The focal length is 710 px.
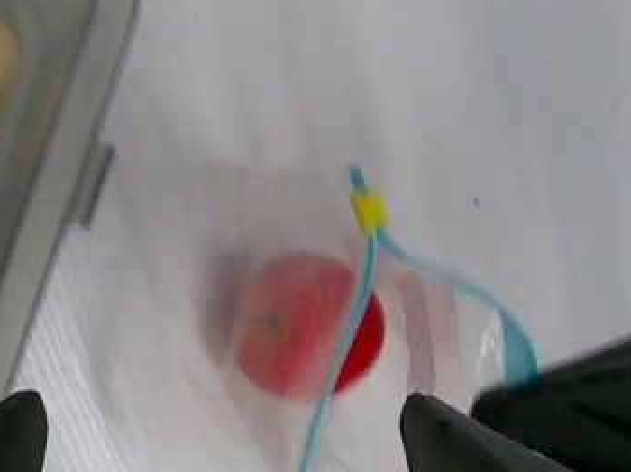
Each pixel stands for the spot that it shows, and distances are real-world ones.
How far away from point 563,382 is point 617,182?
367mm

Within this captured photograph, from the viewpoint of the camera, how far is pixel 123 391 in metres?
0.36

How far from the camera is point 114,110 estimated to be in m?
0.36

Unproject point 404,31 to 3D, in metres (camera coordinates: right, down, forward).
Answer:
(0.054, -0.127, 0.468)

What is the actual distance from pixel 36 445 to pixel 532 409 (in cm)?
19.4

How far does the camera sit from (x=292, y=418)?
42.0cm

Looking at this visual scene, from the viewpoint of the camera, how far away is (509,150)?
51.9 centimetres

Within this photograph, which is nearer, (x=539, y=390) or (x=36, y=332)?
(x=539, y=390)

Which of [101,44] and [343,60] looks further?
[343,60]

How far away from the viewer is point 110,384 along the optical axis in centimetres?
35.8

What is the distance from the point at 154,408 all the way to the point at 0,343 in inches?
5.43

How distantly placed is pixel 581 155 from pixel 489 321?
15.1 centimetres

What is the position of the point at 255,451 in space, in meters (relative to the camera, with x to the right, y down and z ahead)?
(-0.036, 0.128, 0.405)

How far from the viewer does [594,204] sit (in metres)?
0.57

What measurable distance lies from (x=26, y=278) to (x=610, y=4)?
499 millimetres

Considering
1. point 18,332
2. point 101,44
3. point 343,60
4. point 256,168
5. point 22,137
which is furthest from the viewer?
point 343,60

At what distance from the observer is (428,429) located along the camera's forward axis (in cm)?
13.3

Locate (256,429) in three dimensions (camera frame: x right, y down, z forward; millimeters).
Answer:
(-35, 115, 406)

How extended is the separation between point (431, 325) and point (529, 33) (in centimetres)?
21.8

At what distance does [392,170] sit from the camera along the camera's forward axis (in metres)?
0.46

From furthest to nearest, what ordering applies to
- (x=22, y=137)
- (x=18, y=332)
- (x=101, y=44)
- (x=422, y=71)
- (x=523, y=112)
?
(x=523, y=112) → (x=422, y=71) → (x=22, y=137) → (x=101, y=44) → (x=18, y=332)

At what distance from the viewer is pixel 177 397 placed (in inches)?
14.90
